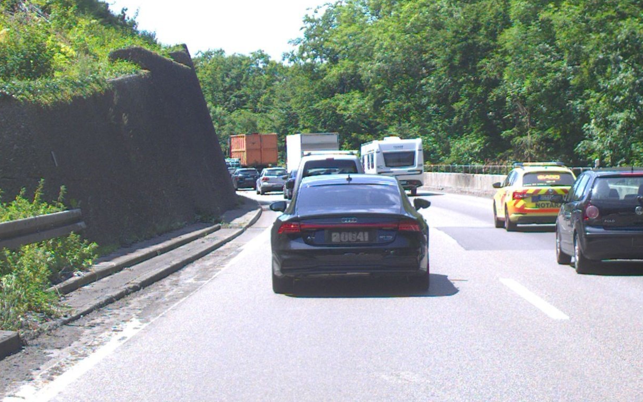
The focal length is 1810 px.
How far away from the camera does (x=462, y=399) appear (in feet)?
39.5

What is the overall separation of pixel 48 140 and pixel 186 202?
15.1 meters

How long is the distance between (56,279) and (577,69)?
54.6m

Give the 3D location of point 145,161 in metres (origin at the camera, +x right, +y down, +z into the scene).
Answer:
(-3.41, -0.76, 35.12)

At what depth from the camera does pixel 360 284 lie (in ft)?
67.0

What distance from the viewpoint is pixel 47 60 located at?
1213 inches

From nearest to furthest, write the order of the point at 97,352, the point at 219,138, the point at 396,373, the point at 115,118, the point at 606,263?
the point at 396,373, the point at 97,352, the point at 606,263, the point at 115,118, the point at 219,138

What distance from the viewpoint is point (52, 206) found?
75.1 ft

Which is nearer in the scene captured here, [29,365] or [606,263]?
[29,365]

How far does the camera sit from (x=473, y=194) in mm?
79192

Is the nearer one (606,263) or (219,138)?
(606,263)

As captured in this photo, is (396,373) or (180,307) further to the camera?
(180,307)

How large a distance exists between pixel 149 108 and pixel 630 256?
56.1 ft

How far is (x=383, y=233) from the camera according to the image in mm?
20281

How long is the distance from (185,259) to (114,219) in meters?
1.29

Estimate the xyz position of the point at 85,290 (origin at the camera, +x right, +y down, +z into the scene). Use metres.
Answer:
(-2.72, 1.02, 21.00)

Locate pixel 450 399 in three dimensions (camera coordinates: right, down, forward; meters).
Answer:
(0.85, 1.30, 11.95)

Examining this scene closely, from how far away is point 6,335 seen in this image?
14916 millimetres

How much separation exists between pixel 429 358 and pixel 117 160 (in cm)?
1720

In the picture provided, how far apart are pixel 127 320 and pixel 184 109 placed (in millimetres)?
28395

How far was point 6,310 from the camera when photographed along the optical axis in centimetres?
1594

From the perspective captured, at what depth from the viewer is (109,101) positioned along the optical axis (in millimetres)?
32717

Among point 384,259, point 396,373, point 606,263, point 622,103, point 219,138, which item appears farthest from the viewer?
point 622,103
